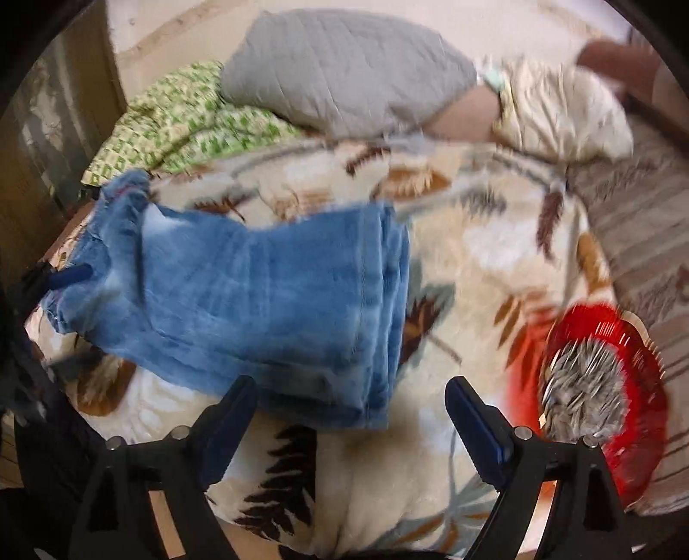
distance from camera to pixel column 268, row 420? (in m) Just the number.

0.186

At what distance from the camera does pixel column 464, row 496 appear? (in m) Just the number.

0.145

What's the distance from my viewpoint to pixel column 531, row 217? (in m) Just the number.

0.314

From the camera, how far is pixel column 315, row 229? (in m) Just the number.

0.215

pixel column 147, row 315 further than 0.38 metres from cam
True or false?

false

